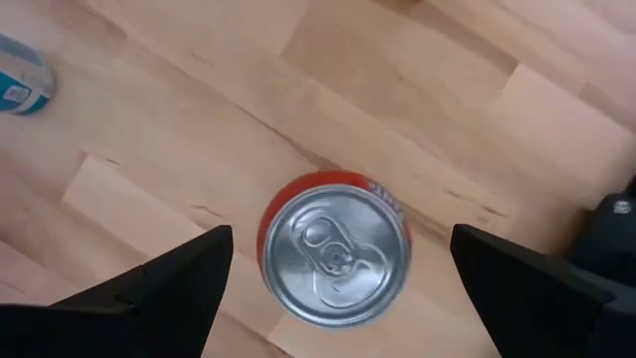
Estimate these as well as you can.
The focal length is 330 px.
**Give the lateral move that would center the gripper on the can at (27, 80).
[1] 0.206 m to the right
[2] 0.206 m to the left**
[2]

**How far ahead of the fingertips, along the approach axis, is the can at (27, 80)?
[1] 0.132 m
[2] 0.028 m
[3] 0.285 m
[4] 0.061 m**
[1]

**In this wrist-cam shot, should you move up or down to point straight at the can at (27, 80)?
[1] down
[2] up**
[2]

